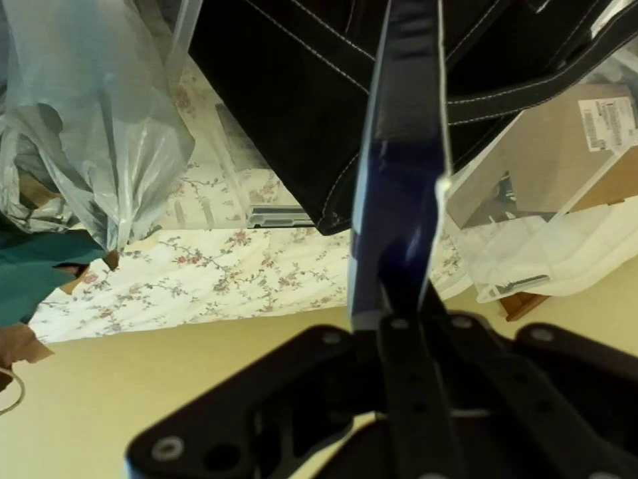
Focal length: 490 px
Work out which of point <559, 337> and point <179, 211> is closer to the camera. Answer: point <559, 337>
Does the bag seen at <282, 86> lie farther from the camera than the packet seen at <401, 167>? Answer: yes
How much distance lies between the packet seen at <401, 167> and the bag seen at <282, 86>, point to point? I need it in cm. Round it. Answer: approx. 38 cm
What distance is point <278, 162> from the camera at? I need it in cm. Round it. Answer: approx. 47 cm
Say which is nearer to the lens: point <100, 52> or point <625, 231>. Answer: point <100, 52>
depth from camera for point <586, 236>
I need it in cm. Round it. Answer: approx. 113 cm
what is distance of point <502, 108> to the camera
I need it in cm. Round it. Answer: approx. 44 cm
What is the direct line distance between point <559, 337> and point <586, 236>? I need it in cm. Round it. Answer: approx. 116 cm
